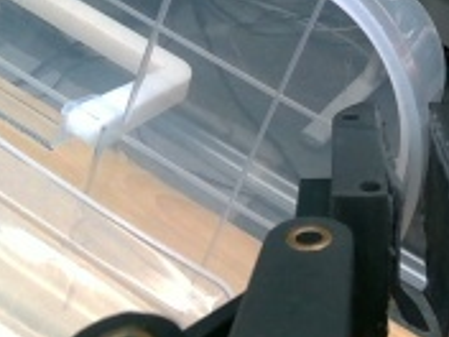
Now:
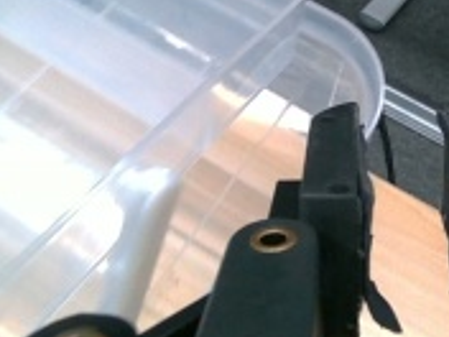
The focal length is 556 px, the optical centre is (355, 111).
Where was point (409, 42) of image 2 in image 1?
hidden
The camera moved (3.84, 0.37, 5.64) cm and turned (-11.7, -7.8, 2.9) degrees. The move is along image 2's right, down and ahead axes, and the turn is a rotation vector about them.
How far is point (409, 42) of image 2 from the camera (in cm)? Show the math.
In image 1: hidden, so can't triangulate
Depth by eye ≈ 138.9 cm
